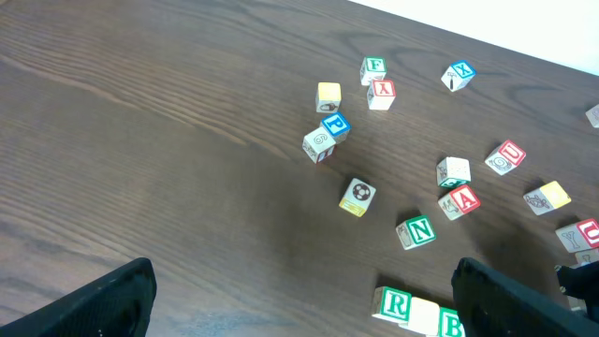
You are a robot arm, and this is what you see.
remaining stroke from the jaw tips to the pale wooden cube at (360,192): 23.7 centimeters
the pale block at (319,141) L/R of the fingertips: right
end effector tip to the plain-sided block at (452,168) distance: 34.7 centimeters
hand lateral shift for the pale wooden cube at (360,192): right by 6.9 centimeters
